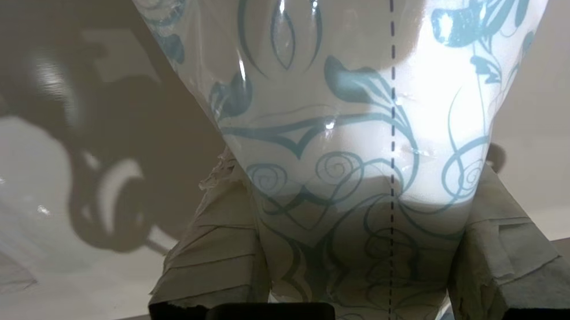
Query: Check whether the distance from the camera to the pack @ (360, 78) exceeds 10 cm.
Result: no
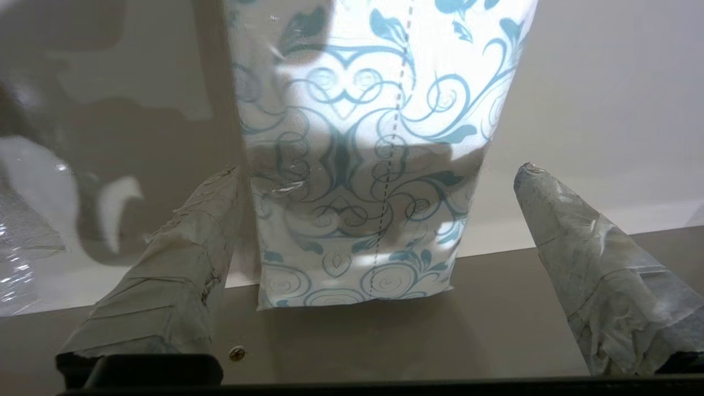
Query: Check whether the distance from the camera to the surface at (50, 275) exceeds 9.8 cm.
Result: yes
